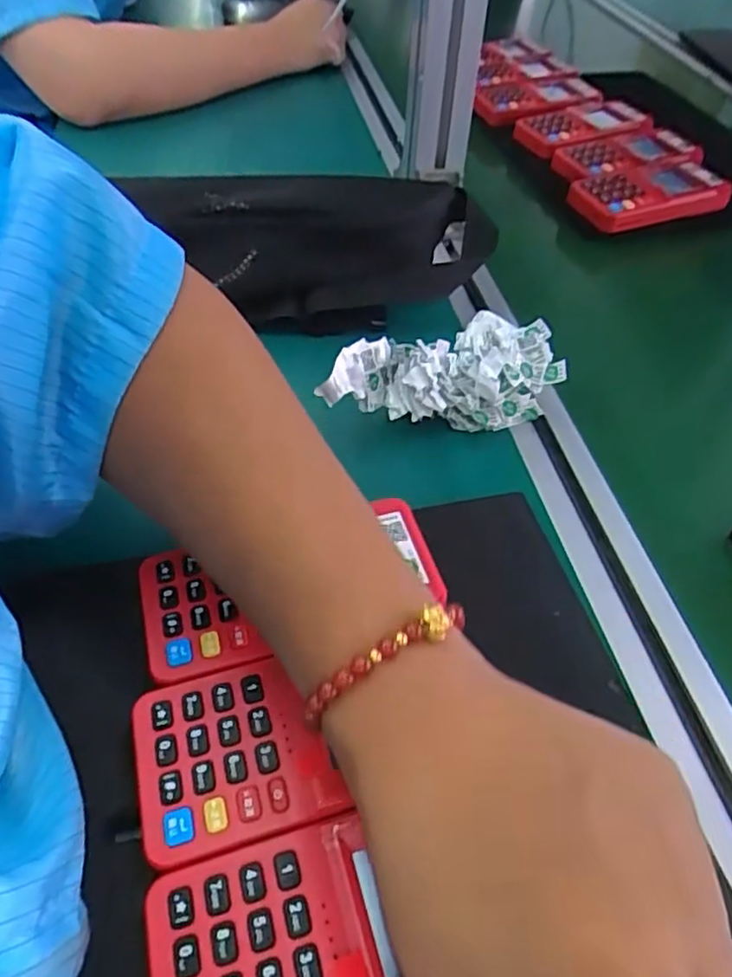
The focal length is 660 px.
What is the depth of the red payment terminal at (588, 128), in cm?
61.9
